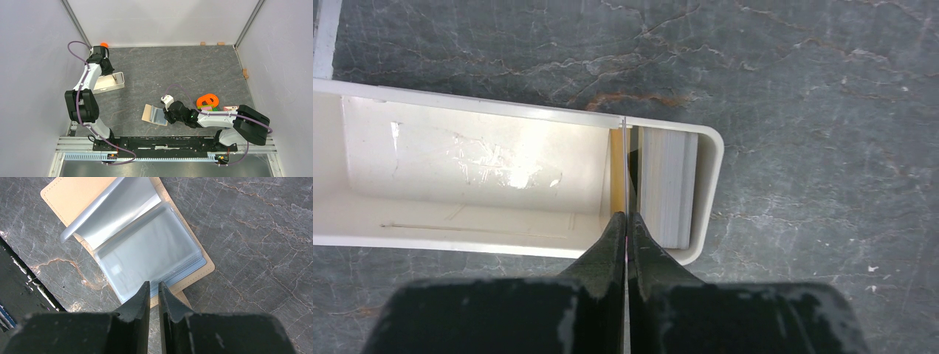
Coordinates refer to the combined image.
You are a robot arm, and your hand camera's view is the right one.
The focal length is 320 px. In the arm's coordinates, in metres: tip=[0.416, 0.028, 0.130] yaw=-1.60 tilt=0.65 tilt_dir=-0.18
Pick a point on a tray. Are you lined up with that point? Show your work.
Tray: pixel (460, 192)
Where the gripper would land, going straight down: (612, 169)
Gap right in the picture ≈ -0.119 m
Gap up in the picture ≈ -0.015 m
Picture right, in the arm's axes = (cos(yaw), sin(yaw)) = (cos(-1.60), sin(-1.60)) = (-0.029, -1.000)
Picture up, in the arm's axes = (-sin(yaw), cos(yaw)) = (1.000, -0.029)
Move = gap right · picture right + gap up · picture up = -0.119 · (-0.029, -1.000) + (-0.015) · (1.000, -0.029) = (-0.012, 0.119) m
Goal = tip + move = (0.416, 0.028) + (-0.012, 0.119) = (0.404, 0.147) m
Length of the move = √((-0.012)² + 0.119²) = 0.120 m
Lined up (within 0.02 m)? 0.120 ≥ 0.02, so no
